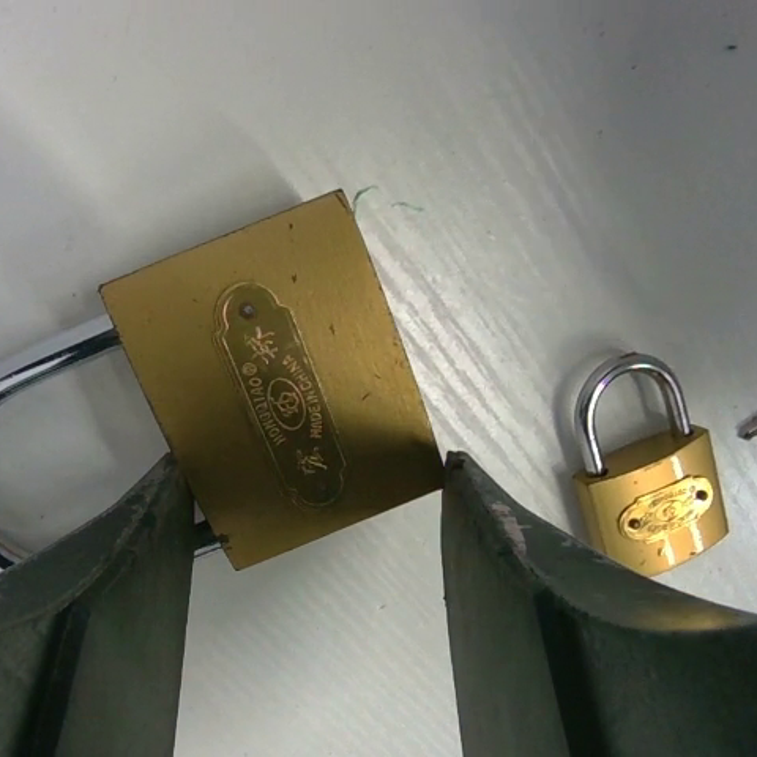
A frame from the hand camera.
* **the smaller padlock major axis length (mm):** 56
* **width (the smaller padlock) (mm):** 36
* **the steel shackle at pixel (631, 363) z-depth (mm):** 173
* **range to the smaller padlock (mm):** 171
